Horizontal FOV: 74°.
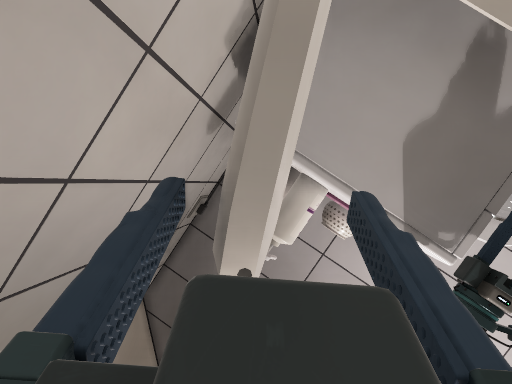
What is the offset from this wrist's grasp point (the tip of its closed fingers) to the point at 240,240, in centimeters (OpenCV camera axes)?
(-1.2, 1.5, -3.7)

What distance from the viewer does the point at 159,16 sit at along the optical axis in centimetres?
40.9

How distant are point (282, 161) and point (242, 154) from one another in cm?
2.0

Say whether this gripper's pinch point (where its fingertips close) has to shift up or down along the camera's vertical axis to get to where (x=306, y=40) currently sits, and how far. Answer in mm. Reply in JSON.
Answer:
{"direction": "up", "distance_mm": 57}

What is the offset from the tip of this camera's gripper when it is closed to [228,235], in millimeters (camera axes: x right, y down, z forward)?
(-16, 13, -37)

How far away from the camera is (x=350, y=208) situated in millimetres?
166

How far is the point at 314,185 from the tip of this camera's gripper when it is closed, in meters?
0.552

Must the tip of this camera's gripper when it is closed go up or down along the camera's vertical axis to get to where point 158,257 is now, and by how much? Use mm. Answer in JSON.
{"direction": "down", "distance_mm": 21}

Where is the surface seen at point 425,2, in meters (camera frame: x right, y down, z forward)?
(0.291, -0.325, 0.582)

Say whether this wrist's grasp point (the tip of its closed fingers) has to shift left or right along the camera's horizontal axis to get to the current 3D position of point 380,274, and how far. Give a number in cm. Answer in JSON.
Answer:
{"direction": "right", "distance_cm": 3.9}

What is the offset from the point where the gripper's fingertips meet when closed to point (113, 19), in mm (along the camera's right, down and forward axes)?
(-152, -180, 179)

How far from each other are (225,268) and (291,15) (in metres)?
0.098

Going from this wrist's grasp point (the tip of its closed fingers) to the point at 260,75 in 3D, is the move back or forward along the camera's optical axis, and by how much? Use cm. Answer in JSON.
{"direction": "back", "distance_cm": 4.7}

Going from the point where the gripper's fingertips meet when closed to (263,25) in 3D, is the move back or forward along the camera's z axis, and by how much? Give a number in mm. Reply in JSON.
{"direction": "back", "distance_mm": 42}

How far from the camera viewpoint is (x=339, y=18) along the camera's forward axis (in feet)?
1.959

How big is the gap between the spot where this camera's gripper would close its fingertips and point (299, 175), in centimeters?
58.0

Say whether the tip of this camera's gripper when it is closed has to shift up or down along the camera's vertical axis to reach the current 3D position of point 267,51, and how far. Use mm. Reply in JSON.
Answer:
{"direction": "up", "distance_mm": 54}

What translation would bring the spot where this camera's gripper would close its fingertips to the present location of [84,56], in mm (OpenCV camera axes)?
(-179, -140, 173)

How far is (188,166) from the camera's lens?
2.884ft

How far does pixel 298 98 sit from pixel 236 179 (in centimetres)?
4.5
